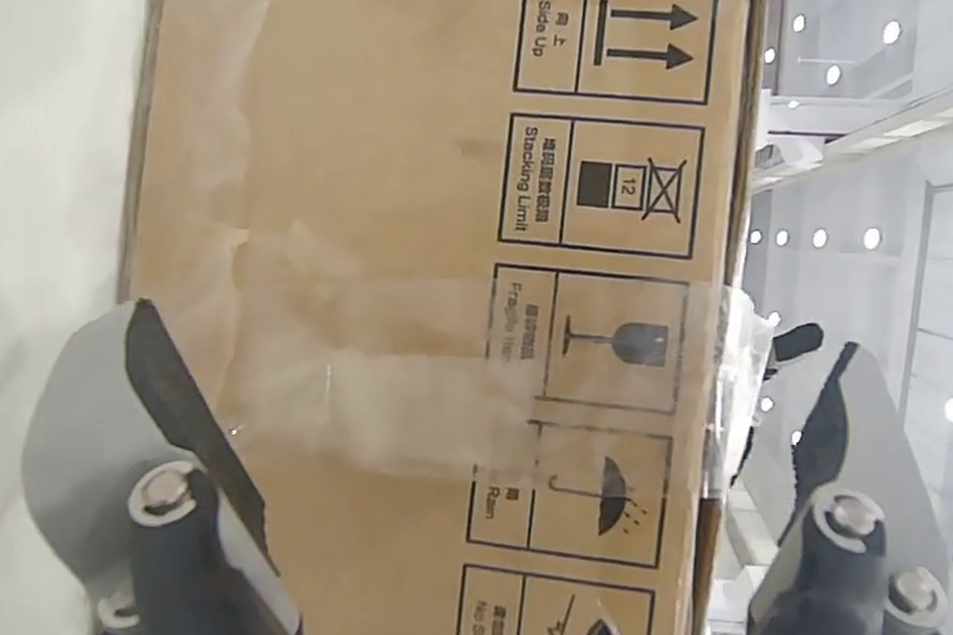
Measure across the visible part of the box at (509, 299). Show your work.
True size ~ 15.2 cm
Endpoints: (125, 266), (719, 318)
Size in pixels = sqrt((719 - 125)**2 + (318 - 266)**2) = 596 px
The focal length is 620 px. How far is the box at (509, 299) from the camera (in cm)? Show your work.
Depth = focal length * true size / size in pixels = 620 * 15.2 / 596 = 15.8 cm
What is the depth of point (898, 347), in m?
5.306
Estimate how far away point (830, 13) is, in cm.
559.0
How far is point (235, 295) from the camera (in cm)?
15.8
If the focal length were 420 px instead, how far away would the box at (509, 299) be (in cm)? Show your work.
Depth = focal length * true size / size in pixels = 420 * 15.2 / 596 = 10.7 cm
